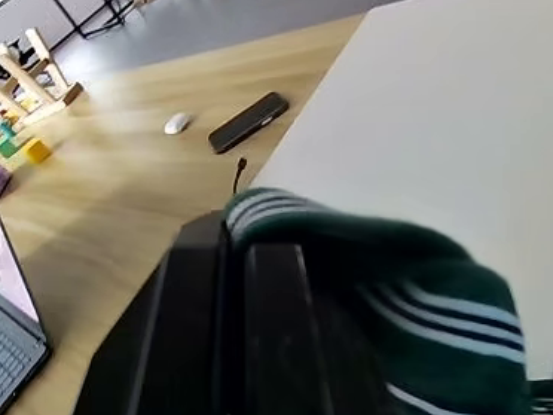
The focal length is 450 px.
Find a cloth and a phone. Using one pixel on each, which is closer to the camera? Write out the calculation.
Cloth: at (437, 316), depth ≈ 9.7 cm
Phone: at (256, 116), depth ≈ 71.4 cm
Comparison: 9.7 < 71.4
Answer: cloth
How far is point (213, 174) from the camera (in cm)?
67.3
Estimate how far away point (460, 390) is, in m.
0.095
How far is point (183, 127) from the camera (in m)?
0.840
